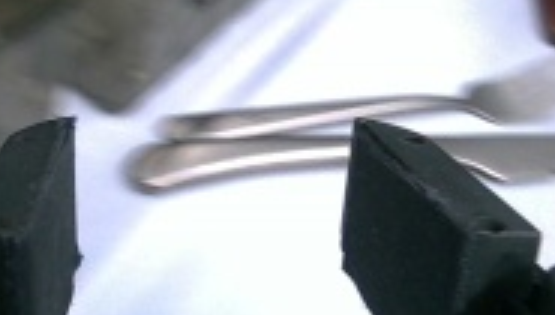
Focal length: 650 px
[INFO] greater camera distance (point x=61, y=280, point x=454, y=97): point x=454, y=97
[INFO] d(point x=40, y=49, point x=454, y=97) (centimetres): 18.9
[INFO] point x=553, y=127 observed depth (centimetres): 29.6
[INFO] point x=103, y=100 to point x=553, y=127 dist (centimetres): 18.8
